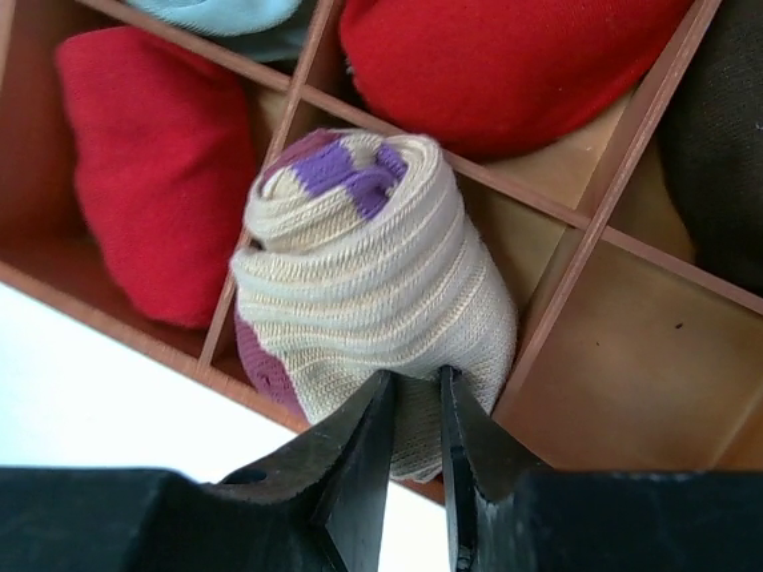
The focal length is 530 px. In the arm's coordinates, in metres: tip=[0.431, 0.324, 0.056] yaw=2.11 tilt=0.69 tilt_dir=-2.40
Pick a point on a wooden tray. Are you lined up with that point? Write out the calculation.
Wooden tray: at (655, 366)
Where the gripper would land if lowered vertically: (418, 381)
Offset right in the picture ≈ 0.073 m
Offset up in the picture ≈ -0.004 m
Picture right, in the arm's axes = (cos(yaw), sin(yaw)) = (cos(2.11), sin(2.11)) = (-0.513, 0.858)
Picture up, in the arm's axes = (-sin(yaw), cos(yaw)) = (-0.858, -0.513)
Move = offset right × picture right + offset up × picture up = 0.073 × (-0.513, 0.858) + (-0.004) × (-0.858, -0.513) = (-0.034, 0.065) m
New position = tip + move = (0.431, 0.324) + (-0.034, 0.065) = (0.397, 0.389) m
Length of the move = √((-0.034)² + 0.065²) = 0.073 m
Lined up (within 0.02 m)? 0.073 ≥ 0.02, so no
